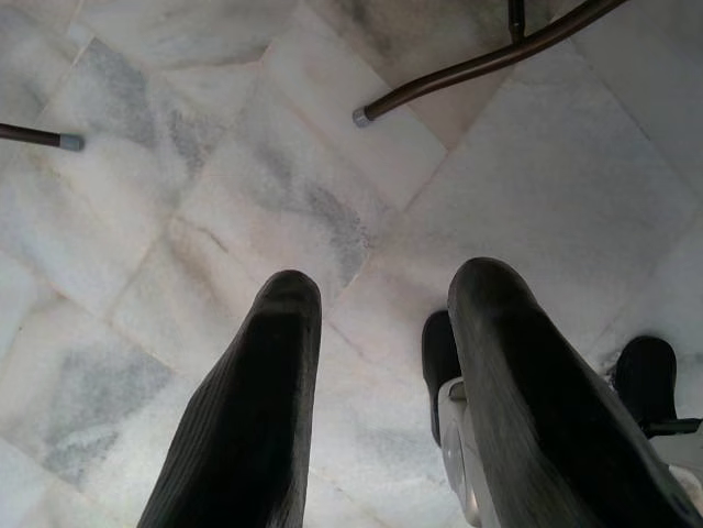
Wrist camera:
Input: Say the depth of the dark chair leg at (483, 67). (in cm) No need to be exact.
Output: Maybe 60 centimetres.
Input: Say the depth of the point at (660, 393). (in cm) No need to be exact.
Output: Maybe 59 centimetres.
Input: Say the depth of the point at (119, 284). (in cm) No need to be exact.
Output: Maybe 71 centimetres.
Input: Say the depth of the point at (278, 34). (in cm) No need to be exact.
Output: Maybe 69 centimetres.
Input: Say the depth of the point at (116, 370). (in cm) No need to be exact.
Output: Maybe 71 centimetres.
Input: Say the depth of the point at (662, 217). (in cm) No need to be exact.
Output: Maybe 63 centimetres.
